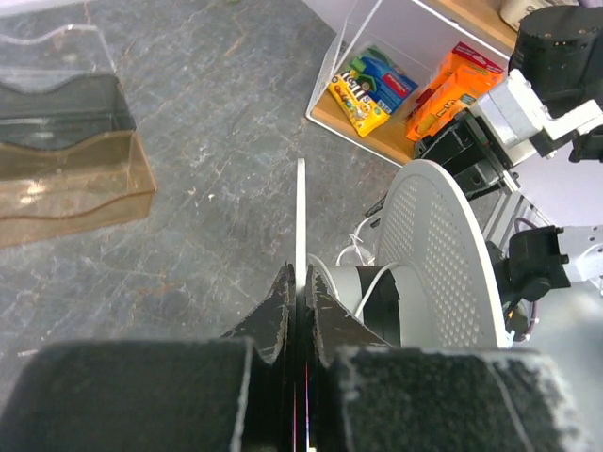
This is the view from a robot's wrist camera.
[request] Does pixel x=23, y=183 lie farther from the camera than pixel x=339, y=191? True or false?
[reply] False.
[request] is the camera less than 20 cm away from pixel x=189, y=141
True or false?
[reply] False.
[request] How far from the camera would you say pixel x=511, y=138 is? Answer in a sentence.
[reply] That's 26.0 cm.
